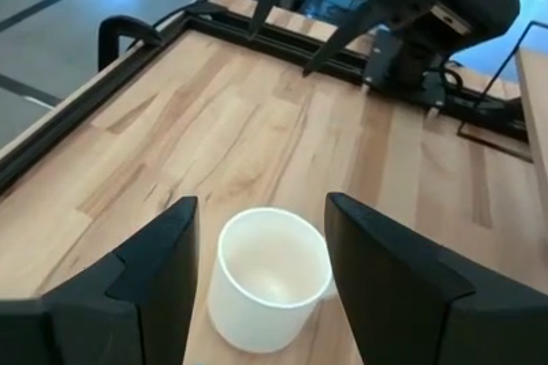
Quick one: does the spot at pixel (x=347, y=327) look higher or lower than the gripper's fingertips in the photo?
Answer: lower
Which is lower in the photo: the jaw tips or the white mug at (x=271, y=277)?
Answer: the white mug at (x=271, y=277)
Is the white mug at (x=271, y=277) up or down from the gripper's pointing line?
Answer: down
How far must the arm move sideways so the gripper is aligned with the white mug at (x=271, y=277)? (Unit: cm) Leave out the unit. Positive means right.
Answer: 3.6
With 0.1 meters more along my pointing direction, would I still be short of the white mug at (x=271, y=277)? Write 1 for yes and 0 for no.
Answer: 1
